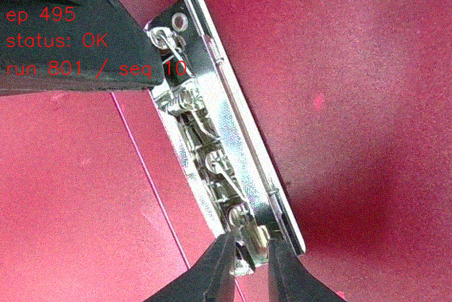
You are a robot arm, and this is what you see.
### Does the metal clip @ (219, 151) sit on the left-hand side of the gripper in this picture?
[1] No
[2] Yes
2

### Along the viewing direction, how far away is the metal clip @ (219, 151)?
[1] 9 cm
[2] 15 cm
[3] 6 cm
2

